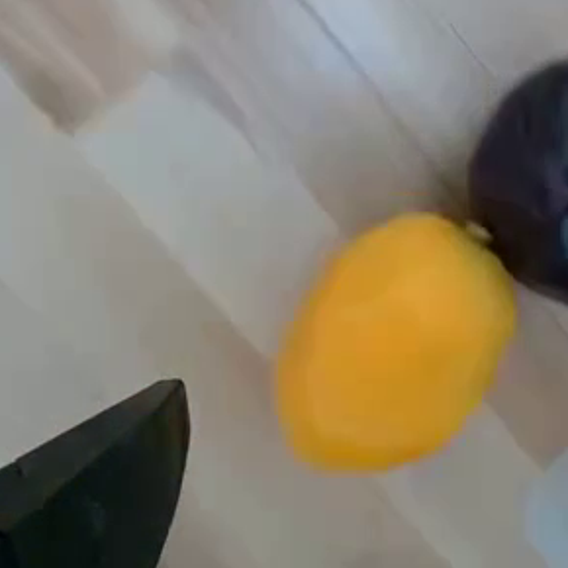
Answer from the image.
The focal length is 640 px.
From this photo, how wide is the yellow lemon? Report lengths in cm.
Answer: 5.1
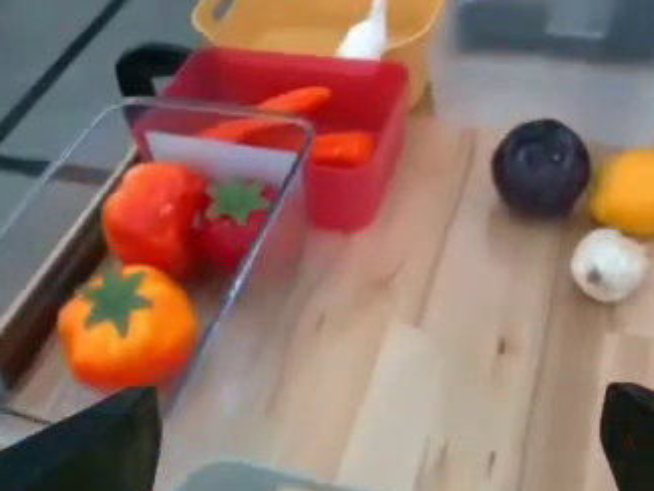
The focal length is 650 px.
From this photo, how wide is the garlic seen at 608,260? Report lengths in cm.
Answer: 4.3
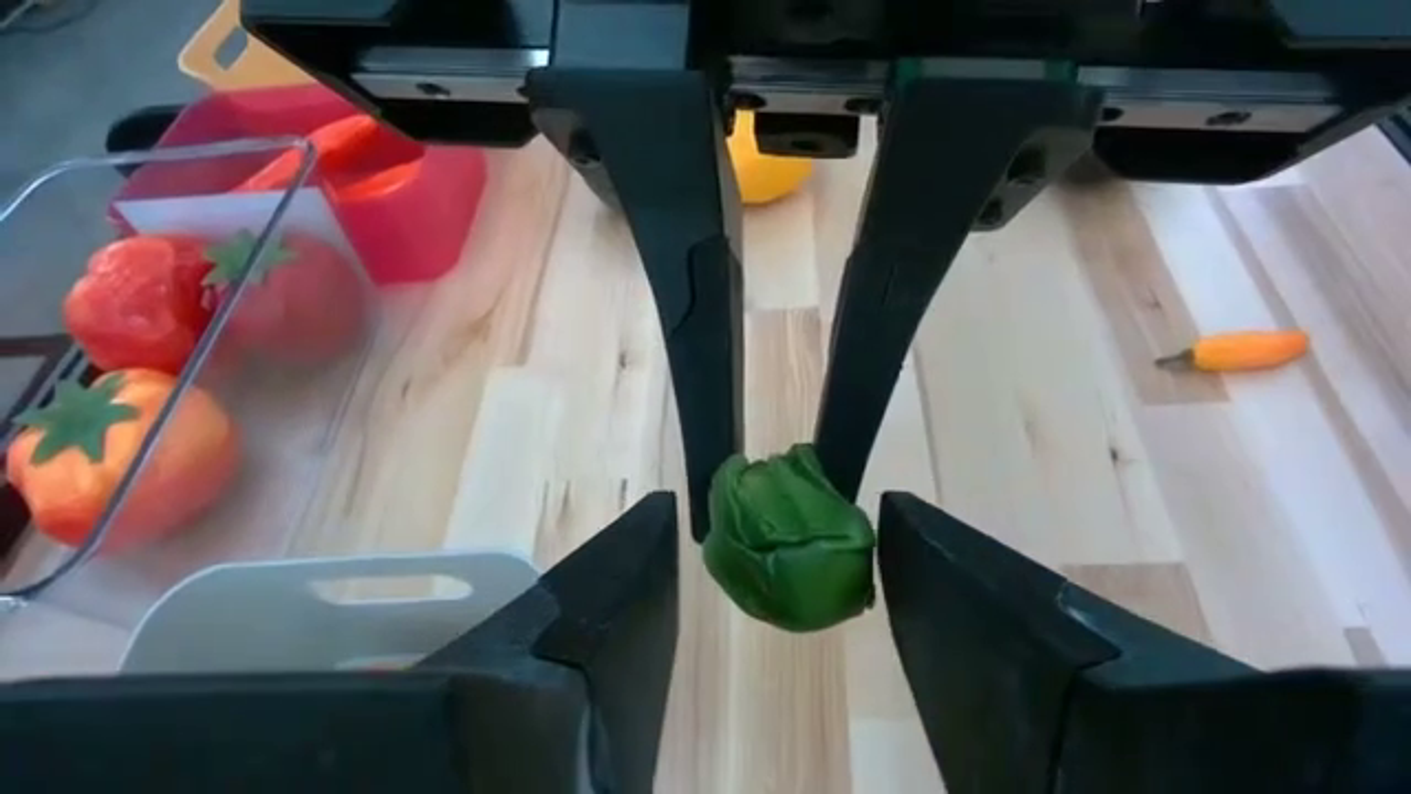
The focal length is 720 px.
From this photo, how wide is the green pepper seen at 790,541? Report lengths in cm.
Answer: 3.0
